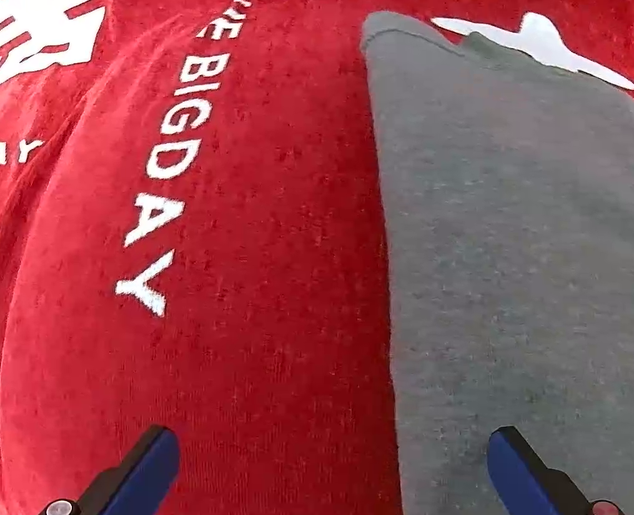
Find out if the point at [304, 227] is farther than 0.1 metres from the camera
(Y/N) Y
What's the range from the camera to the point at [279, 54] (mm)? about 245 millimetres
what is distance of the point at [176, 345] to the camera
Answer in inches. about 7 inches
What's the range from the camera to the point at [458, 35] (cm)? about 24 centimetres
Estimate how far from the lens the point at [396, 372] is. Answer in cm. about 13 centimetres
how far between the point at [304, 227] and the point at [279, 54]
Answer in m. about 0.14 metres
